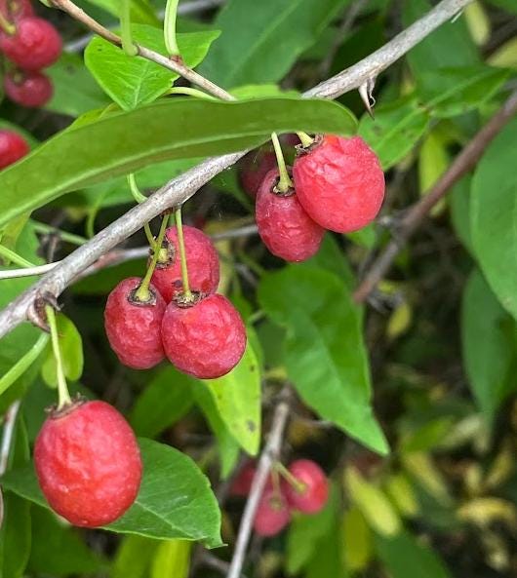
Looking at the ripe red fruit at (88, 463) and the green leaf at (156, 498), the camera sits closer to the ripe red fruit.
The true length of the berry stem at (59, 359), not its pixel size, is 12 mm.
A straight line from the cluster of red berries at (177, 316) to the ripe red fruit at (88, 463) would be 20 mm long.
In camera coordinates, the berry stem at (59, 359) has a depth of 147 mm.
